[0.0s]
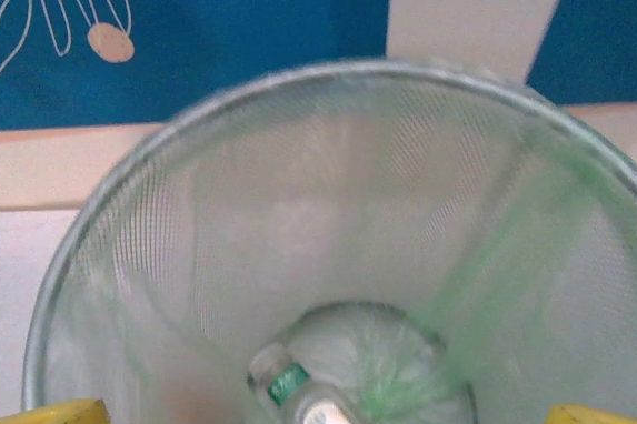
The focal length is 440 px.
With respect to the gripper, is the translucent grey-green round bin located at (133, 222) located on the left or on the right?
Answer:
left
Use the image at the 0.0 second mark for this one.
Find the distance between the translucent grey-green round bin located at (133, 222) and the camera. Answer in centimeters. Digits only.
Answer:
21.1
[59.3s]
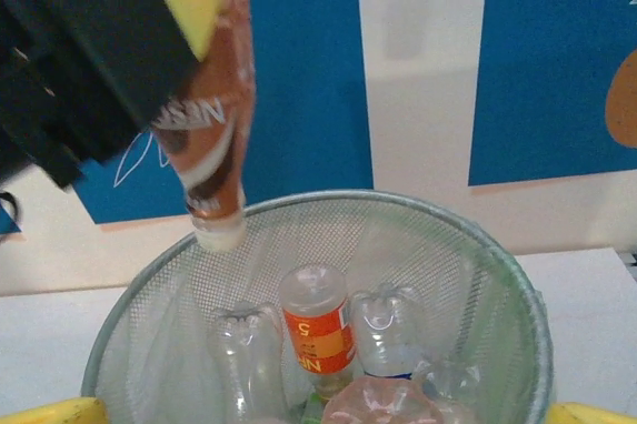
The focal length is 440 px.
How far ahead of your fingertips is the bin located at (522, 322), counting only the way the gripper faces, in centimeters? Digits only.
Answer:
13.3
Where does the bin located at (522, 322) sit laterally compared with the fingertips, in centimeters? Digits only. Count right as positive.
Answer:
+10.9
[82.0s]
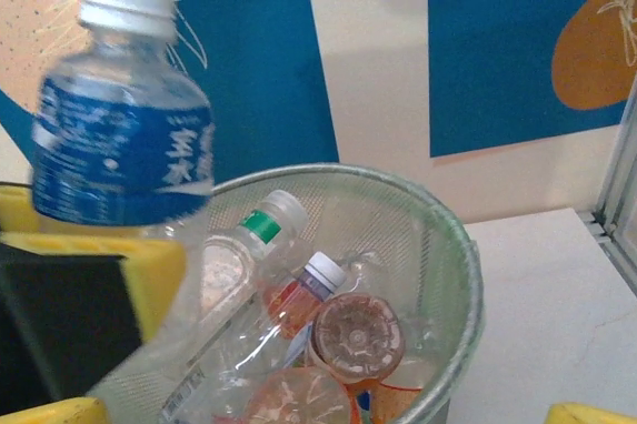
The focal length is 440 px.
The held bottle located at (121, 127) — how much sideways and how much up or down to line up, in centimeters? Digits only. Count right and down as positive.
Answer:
[-7.0, -4.8]
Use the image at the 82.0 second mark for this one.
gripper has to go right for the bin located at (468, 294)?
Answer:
Yes
